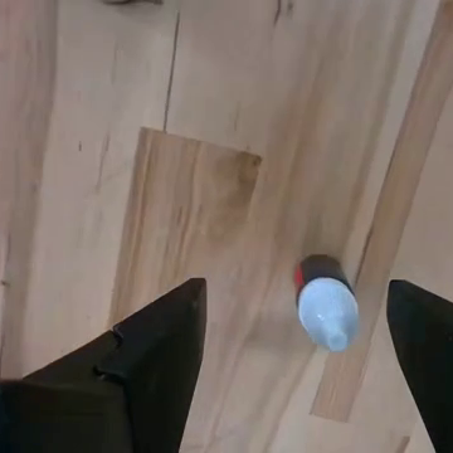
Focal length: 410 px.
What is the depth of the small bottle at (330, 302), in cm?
12.7
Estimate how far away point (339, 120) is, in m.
0.141
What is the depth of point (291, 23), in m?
0.134
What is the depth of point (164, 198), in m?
0.147
